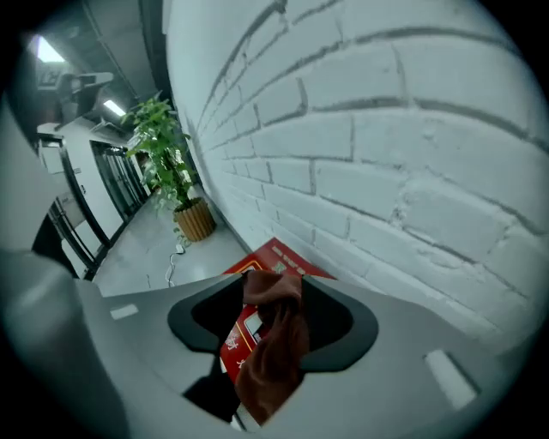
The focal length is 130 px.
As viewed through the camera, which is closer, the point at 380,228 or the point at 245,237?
the point at 380,228

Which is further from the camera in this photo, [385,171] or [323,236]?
[323,236]

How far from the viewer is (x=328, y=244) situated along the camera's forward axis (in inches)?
8.82

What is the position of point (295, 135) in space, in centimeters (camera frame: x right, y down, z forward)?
(3.0, -11.9, 17.0)

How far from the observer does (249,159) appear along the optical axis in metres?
0.323

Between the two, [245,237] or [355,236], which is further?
[245,237]

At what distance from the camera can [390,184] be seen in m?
0.102

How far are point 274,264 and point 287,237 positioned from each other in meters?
0.143

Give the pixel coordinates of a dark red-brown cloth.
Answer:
(275, 351)

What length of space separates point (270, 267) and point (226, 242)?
107.7 cm

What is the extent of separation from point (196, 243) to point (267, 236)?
1128 millimetres

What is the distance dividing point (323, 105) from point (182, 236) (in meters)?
1.661

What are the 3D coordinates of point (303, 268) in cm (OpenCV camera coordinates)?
(4.4, 8.0, 19.0)

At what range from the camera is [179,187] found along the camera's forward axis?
1047 mm

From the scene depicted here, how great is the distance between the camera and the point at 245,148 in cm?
31.0

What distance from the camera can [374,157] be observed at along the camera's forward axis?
0.104 meters

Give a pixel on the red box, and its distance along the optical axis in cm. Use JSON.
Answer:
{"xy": [277, 255], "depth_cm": 22.7}

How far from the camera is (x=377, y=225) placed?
13.3 centimetres

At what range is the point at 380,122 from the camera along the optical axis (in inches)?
3.21
